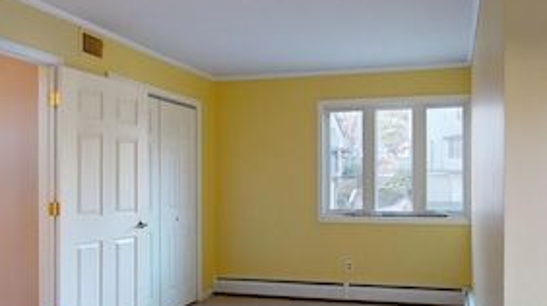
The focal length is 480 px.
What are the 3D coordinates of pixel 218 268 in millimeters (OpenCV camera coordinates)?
(-574, 1303, 5486)

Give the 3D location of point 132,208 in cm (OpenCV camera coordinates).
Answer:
(-108, 46, 407)

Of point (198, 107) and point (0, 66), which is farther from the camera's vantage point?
point (198, 107)

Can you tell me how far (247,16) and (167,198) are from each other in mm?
2095

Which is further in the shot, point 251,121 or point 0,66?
point 251,121

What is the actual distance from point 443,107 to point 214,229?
2.83m

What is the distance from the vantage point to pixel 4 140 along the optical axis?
3.77 metres

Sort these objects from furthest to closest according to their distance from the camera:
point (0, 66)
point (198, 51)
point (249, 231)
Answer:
point (249, 231) > point (198, 51) > point (0, 66)

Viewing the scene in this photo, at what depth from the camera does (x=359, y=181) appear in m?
5.07

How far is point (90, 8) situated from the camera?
11.9ft

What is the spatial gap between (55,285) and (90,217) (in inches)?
19.9

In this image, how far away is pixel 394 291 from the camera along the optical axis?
4685mm

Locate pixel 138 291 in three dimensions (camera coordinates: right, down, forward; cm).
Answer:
(-106, 114, 408)

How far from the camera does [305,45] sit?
167 inches

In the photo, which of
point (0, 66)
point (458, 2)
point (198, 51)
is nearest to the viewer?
point (458, 2)

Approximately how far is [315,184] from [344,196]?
0.34 metres

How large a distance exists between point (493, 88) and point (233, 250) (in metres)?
3.94

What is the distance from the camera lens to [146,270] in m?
4.21

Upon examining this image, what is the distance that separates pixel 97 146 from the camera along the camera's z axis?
3.79 m

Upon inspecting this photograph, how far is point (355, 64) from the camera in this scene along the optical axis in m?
4.82

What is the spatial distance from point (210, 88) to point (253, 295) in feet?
7.65

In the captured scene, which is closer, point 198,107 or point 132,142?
point 132,142

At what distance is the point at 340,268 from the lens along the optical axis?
4.95 meters
